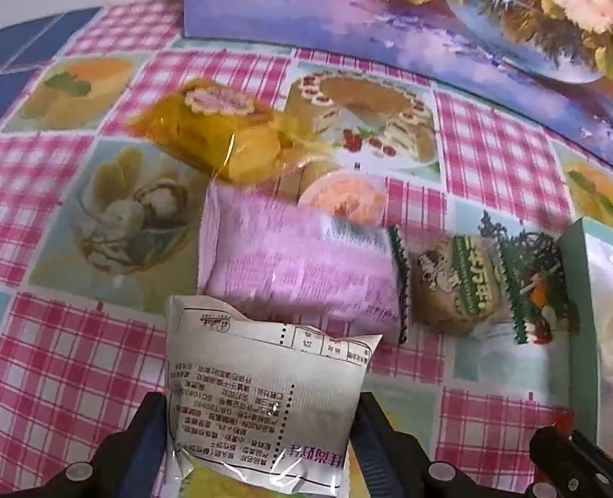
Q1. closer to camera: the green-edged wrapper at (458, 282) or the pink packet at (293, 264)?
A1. the pink packet

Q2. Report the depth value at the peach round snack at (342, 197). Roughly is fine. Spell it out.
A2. nineteen centimetres

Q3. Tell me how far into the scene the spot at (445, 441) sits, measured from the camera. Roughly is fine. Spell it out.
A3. sixteen centimetres

